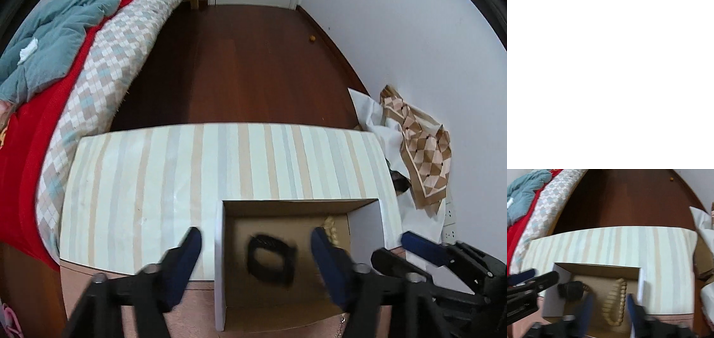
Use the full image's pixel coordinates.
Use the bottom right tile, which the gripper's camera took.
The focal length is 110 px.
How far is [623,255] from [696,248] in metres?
0.57

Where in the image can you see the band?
(586, 287)

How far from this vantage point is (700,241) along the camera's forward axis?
50.6cm

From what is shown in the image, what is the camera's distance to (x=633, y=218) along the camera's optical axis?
2.915ft

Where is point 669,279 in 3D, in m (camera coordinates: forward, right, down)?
(0.209, 0.126, 0.052)

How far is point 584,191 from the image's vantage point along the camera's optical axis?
1.32 meters

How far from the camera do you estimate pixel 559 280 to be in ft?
0.75

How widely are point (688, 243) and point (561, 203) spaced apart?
24.12 inches

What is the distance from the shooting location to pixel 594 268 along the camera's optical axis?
8.09 inches

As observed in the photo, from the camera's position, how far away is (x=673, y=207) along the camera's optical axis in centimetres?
85.7

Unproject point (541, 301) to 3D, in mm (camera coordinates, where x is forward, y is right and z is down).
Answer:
(259, -203, 134)

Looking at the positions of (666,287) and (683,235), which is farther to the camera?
(683,235)

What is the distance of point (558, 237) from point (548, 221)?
200 millimetres

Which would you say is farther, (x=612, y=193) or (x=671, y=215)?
(x=612, y=193)

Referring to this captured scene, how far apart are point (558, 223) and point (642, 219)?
2.853 feet

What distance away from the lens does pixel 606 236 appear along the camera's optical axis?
299 millimetres

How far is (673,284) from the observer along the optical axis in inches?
7.95

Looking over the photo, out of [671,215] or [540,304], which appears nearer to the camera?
[540,304]
